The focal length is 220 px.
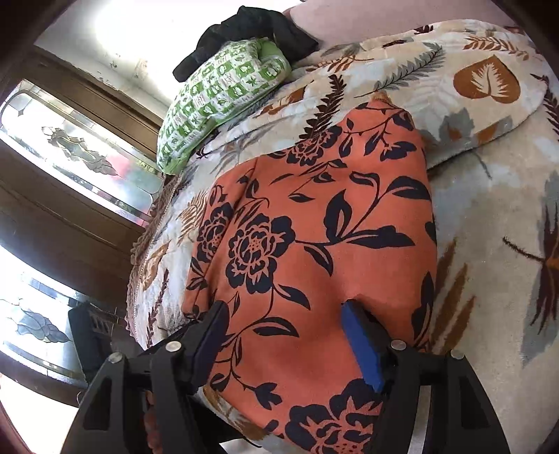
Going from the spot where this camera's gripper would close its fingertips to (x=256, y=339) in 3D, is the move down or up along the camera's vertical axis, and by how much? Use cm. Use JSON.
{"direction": "down", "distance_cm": 2.7}

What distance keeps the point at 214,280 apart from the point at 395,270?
0.163 meters

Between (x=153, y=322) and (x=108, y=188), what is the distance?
33.89 inches

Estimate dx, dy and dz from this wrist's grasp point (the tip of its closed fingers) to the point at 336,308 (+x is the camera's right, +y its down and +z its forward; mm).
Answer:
(30, -1, -12)

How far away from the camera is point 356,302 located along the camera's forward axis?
0.107m

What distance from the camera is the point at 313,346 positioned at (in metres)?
0.114

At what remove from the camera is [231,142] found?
1.533ft

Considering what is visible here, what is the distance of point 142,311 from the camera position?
0.418 m

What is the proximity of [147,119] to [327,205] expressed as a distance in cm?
128.1

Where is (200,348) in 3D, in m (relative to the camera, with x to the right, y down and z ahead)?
(-0.033, 0.041, 0.075)

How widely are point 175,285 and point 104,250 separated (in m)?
0.789

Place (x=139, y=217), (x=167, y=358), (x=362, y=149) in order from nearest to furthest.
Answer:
1. (x=167, y=358)
2. (x=362, y=149)
3. (x=139, y=217)

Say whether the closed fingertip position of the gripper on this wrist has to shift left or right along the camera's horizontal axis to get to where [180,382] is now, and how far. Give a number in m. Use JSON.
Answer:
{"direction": "left", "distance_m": 0.037}

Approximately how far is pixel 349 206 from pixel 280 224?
0.185 ft

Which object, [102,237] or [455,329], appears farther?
[102,237]

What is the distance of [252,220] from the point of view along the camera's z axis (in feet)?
0.638

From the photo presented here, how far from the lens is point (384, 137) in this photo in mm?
139

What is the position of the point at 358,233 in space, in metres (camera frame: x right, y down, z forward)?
(0.045, -0.007, 0.123)

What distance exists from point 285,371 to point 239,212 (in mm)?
159

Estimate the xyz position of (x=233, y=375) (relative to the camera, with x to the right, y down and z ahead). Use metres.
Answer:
(-0.036, 0.093, 0.131)

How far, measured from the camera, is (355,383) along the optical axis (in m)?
0.090

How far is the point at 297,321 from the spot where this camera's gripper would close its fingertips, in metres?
0.013

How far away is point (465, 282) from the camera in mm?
106

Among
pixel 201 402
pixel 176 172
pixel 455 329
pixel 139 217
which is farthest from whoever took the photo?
pixel 139 217

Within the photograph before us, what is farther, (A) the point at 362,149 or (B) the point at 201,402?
(B) the point at 201,402

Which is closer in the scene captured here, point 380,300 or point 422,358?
point 422,358

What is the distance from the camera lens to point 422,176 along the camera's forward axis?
0.113m
